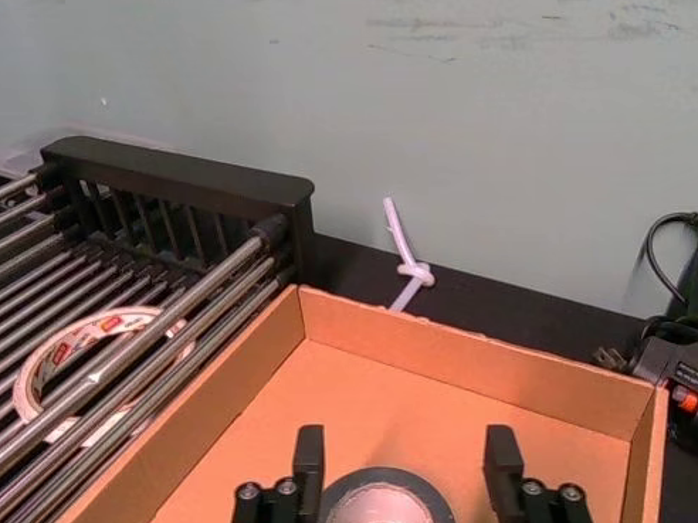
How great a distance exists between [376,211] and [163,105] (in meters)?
0.21

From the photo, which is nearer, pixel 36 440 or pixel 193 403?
pixel 36 440

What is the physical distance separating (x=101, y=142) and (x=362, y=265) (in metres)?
0.20

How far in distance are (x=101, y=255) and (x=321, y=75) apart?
0.21 meters

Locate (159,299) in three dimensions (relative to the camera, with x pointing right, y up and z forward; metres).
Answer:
(-0.126, -0.026, 0.381)

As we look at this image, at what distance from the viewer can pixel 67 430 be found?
0.715 feet

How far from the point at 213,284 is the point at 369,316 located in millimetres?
85

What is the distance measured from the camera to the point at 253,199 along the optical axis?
1.042ft

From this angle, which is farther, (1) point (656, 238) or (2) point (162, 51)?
(2) point (162, 51)

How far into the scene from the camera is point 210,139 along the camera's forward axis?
475 millimetres

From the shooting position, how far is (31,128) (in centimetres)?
61.4

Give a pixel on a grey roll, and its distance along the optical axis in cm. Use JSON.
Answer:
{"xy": [380, 519], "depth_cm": 23.6}

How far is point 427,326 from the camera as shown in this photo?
288mm

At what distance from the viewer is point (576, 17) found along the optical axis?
279mm

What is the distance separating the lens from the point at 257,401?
0.30m

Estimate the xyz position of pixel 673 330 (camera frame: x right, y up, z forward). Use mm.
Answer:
(158, -34, 259)

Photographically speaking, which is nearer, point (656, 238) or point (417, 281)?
point (656, 238)

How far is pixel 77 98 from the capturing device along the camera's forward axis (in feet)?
1.78
